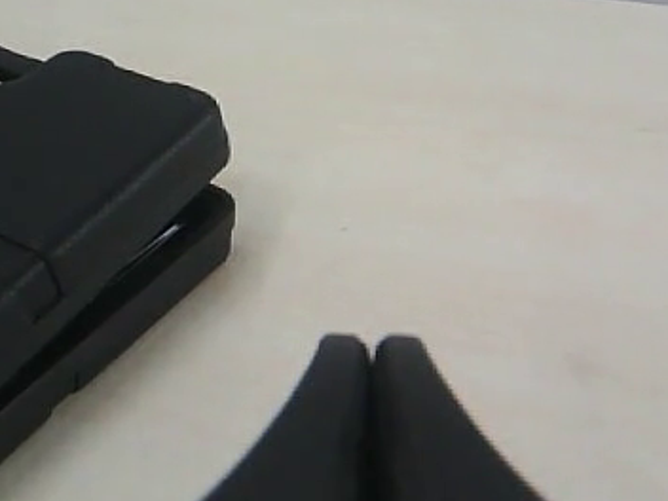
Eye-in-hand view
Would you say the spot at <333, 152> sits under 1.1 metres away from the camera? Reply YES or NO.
YES
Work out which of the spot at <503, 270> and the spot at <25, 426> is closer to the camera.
The spot at <25, 426>
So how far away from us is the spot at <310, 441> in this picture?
0.089 metres
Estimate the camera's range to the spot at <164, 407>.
0.348 metres
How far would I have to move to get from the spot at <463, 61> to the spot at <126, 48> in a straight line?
0.203 metres
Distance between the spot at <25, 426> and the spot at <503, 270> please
0.208 metres
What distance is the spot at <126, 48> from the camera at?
0.551 metres
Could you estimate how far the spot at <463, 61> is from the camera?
0.560 metres
